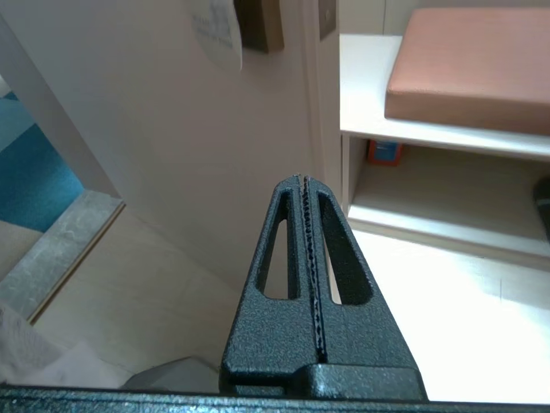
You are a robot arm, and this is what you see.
Distance (the spot at pixel [137, 22], the spot at pixel [455, 293]) (mm) = 1033
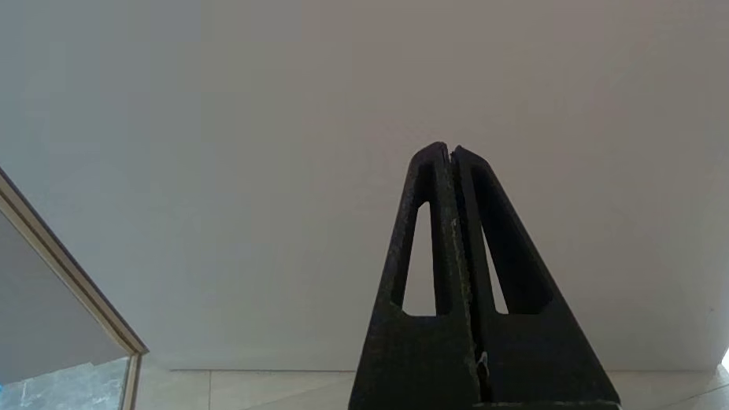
Distance (the spot at pixel [705, 253], the spot at pixel [307, 397]) (mm) = 639
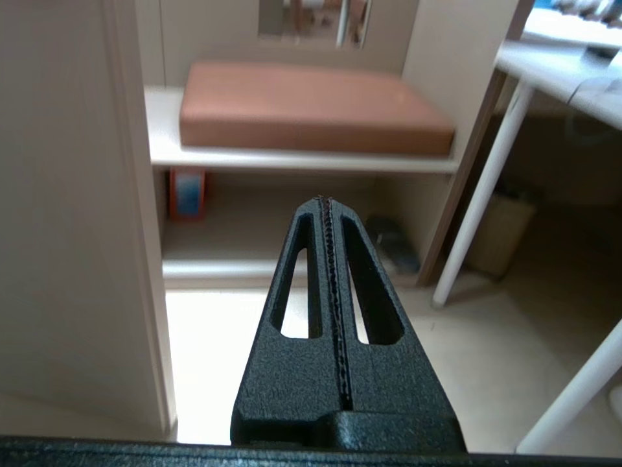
Distance (the spot at pixel [539, 176], the spot at pixel [479, 215]) (mm) = 927
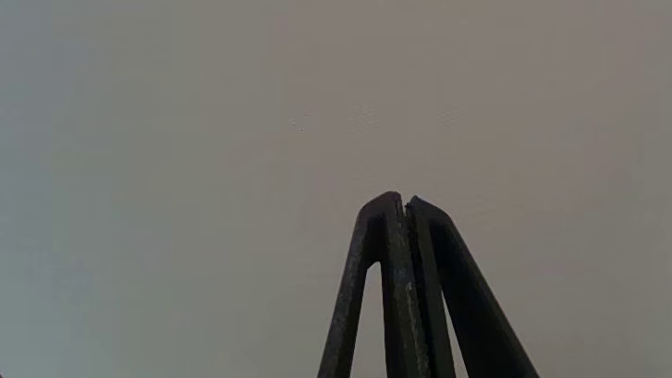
Distance (the spot at pixel [592, 315], the spot at pixel [2, 81]) (mm) = 599
